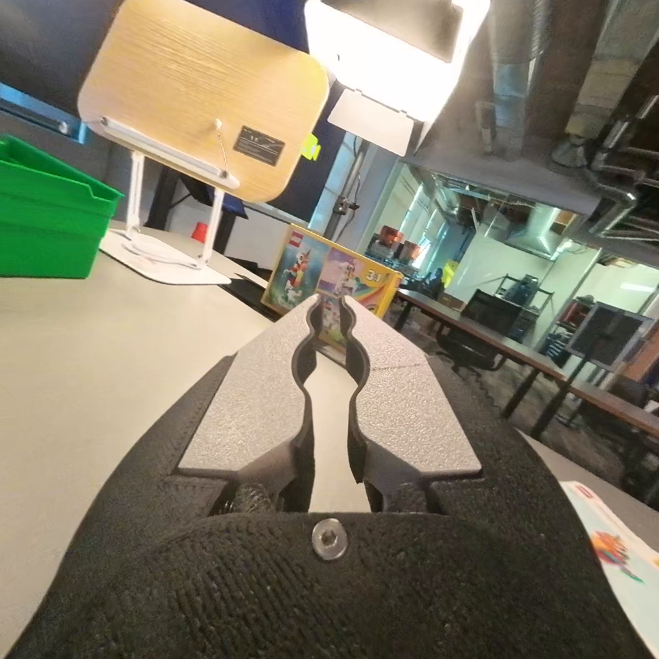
Which one is more in the foreground, the green tray @ [25, 216] or the yellow Lego box @ [331, 272]? Answer: the green tray
Is distance camera to the wooden book stand @ [203, 93] smaller than 30 centimetres? Answer: no
Of the two, the instruction booklet @ [640, 578] and the bright light panel @ [398, 18], which one is farther back? Answer: the bright light panel
Tell me how far into the scene point [501, 164] sits, measured from the camera. Round it. Write numbers in words. Answer: four hundred thirty-eight centimetres
i need the depth for point [234, 253]
Round it. Write numbers in words. Answer: three hundred seventy centimetres
Which is the more faraway one, the grey table @ [65, 356] or point [291, 182]? Answer: point [291, 182]
At what distance from the camera does point [538, 426] appear? Round it. Write numbers in words. Answer: two hundred twelve centimetres
